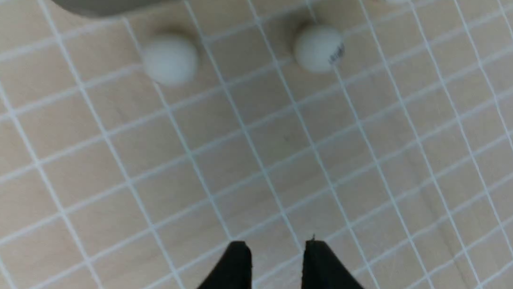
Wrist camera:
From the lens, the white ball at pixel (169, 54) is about 29 cm away.
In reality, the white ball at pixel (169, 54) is 4 cm wide.
